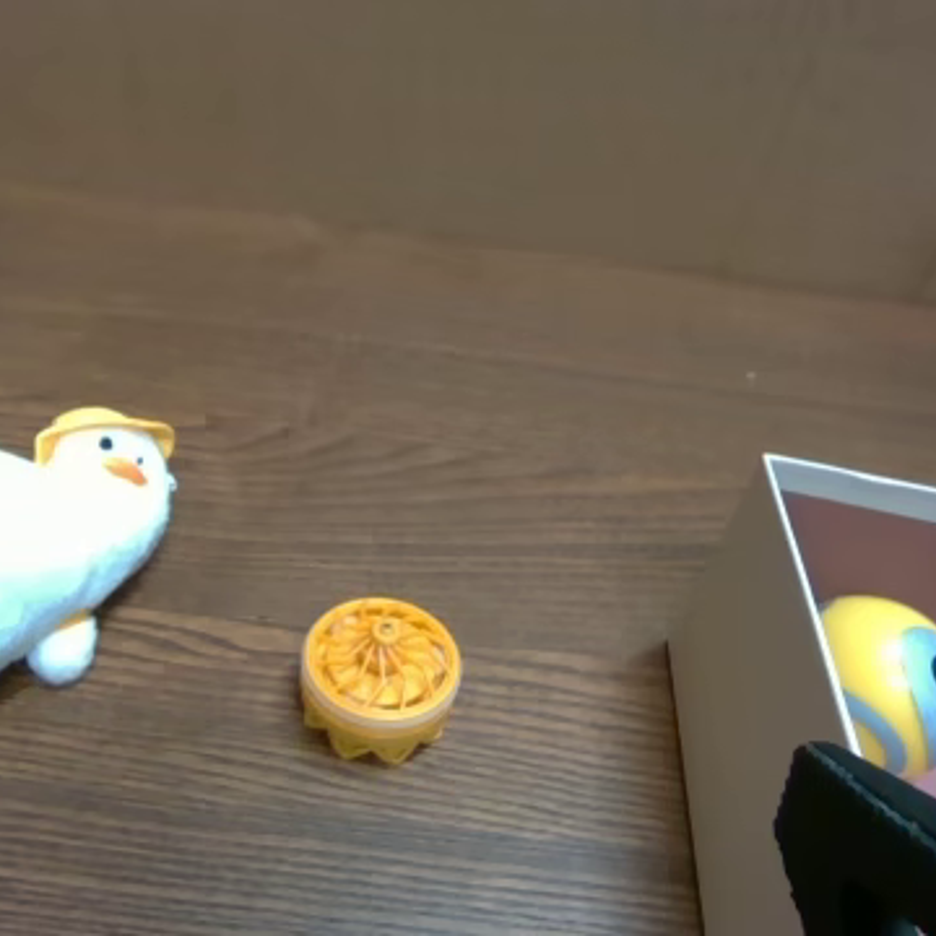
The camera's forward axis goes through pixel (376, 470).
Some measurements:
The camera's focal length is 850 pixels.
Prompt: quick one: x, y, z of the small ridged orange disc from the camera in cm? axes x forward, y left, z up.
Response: (27.5, -0.2, -5.9)

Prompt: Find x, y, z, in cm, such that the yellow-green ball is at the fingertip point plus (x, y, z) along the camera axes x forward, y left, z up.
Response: (15.8, -16.0, -2.5)

